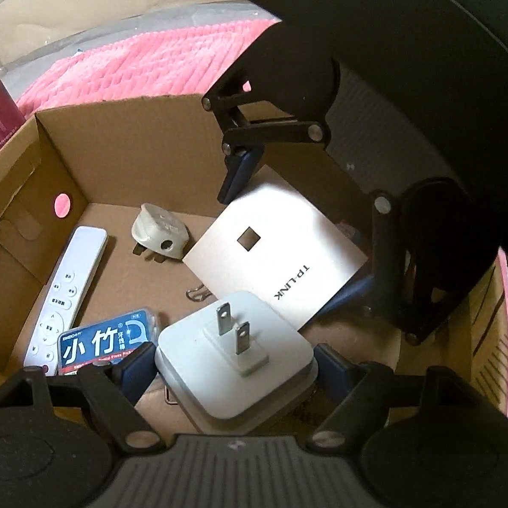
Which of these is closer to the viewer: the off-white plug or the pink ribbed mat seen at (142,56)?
off-white plug
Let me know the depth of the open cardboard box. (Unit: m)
0.231
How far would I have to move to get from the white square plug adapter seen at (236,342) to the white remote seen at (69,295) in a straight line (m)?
0.183
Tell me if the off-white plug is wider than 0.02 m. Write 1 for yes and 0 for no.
1
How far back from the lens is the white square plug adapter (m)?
0.122
